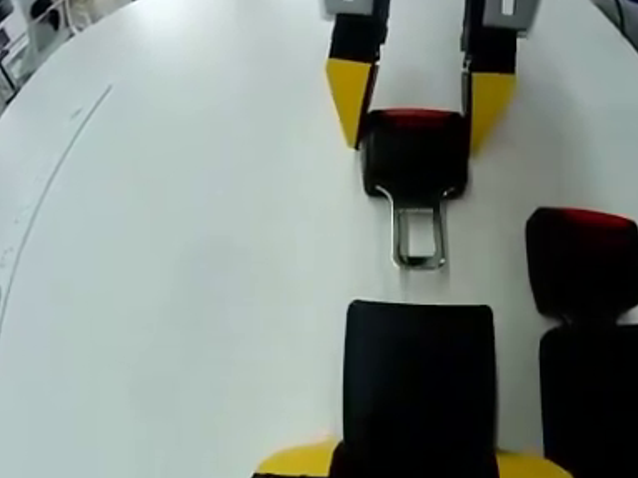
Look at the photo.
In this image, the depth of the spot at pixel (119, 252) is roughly 192 mm.
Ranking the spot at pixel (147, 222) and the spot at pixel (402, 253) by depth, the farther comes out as the spot at pixel (147, 222).
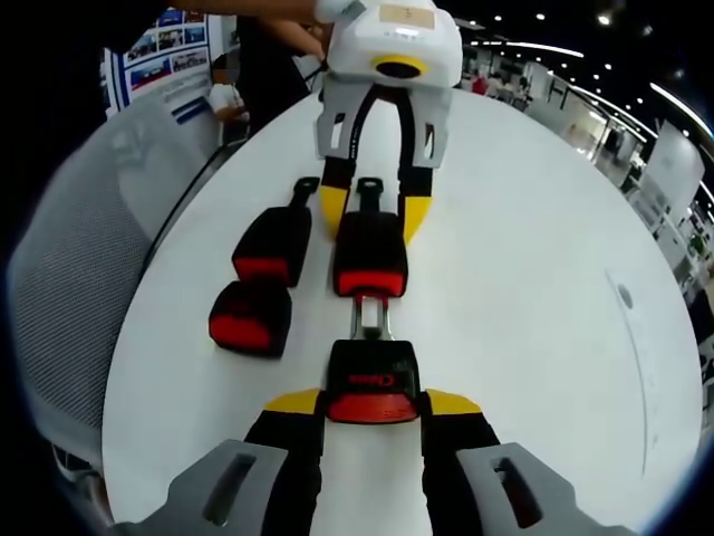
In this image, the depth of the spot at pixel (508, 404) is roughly 124 mm.
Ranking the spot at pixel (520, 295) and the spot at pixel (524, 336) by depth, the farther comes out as the spot at pixel (520, 295).
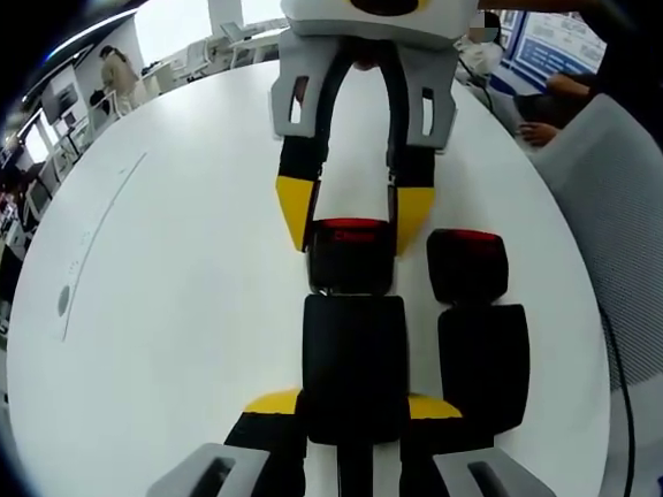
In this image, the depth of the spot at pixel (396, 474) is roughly 88 mm.
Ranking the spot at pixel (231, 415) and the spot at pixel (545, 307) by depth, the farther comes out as the spot at pixel (545, 307).
